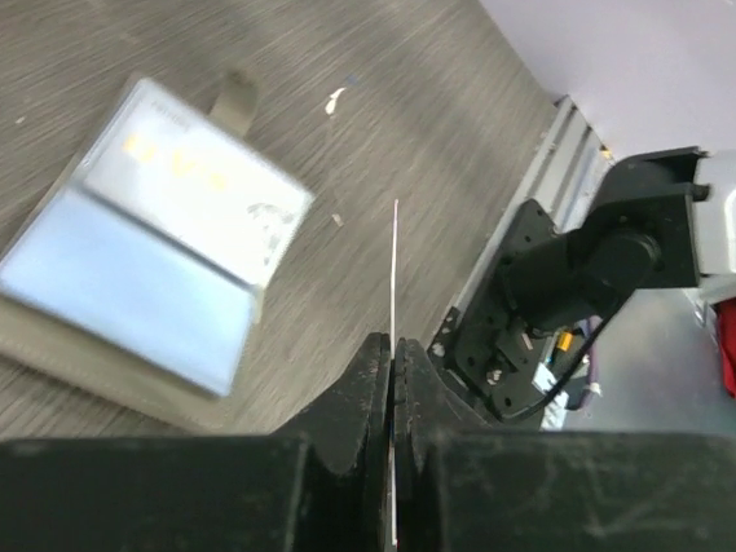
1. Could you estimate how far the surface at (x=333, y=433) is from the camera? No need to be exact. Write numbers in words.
Eight centimetres.
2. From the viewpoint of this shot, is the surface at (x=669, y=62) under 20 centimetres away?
No.
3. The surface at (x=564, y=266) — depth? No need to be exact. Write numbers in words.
Thirty-six centimetres.
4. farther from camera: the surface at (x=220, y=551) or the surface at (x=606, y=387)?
The surface at (x=606, y=387).
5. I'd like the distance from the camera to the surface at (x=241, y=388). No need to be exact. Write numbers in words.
Twenty-seven centimetres.
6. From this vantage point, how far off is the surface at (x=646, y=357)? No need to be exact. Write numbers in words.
Fifty-three centimetres.
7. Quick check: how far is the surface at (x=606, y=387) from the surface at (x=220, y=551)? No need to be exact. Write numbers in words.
Forty-nine centimetres.
